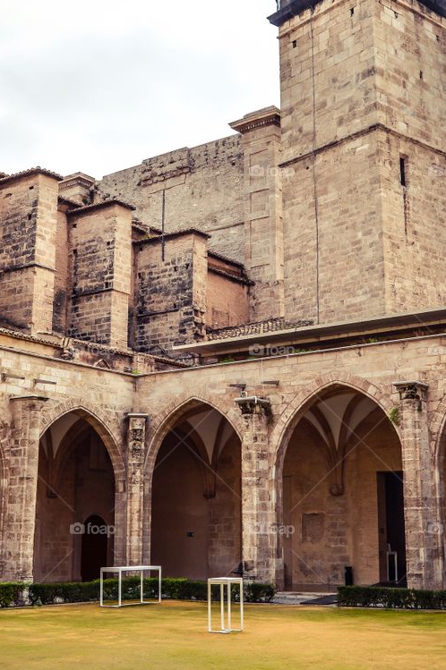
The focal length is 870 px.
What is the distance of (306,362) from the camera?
16464 millimetres

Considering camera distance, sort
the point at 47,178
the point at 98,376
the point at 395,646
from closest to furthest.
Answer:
the point at 395,646
the point at 98,376
the point at 47,178

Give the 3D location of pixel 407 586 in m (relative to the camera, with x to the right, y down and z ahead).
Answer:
(3.09, 4.20, 14.85)

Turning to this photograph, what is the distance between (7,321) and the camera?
69.3 ft

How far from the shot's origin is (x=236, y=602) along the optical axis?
1501 centimetres

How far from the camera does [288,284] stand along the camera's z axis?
2186cm

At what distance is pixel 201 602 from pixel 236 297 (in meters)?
10.5

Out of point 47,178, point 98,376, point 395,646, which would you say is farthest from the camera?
point 47,178

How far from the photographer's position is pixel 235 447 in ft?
67.7

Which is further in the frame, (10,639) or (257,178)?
(257,178)

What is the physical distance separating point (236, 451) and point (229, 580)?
1022 cm

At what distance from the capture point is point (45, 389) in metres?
16.4

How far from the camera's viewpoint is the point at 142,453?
17996 millimetres

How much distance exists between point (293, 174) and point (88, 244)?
5685 mm

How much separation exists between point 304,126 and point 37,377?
1019cm

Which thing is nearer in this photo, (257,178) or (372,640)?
(372,640)

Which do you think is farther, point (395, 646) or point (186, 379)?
point (186, 379)

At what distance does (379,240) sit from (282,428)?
5.70 meters

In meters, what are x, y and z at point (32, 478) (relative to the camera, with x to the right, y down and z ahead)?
(-3.38, 2.54, 15.56)

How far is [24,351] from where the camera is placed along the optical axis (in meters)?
16.0

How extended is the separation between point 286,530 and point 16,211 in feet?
33.6

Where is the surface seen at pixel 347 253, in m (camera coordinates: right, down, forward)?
(2.93, -1.92, 20.52)

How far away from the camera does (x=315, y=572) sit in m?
19.2
